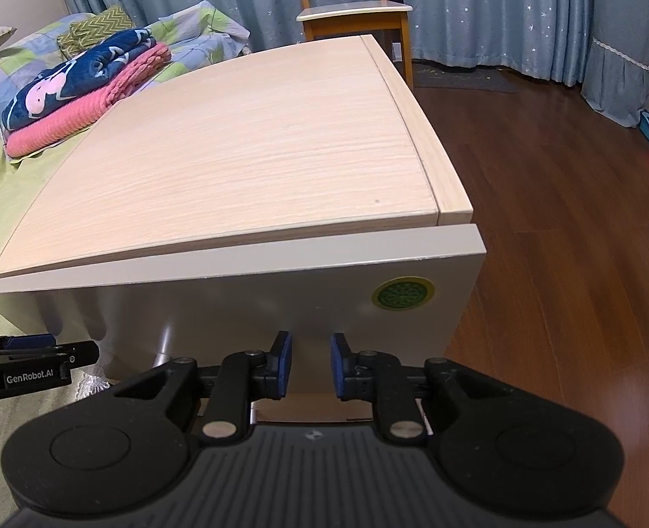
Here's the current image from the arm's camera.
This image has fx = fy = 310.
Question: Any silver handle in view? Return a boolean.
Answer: false

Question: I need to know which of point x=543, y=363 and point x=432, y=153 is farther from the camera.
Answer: Point x=543, y=363, it's more distant.

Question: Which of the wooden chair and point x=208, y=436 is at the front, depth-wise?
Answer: That would be point x=208, y=436.

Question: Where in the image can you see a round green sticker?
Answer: x=401, y=295

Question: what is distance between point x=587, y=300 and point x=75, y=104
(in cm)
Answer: Approximately 131.4cm.

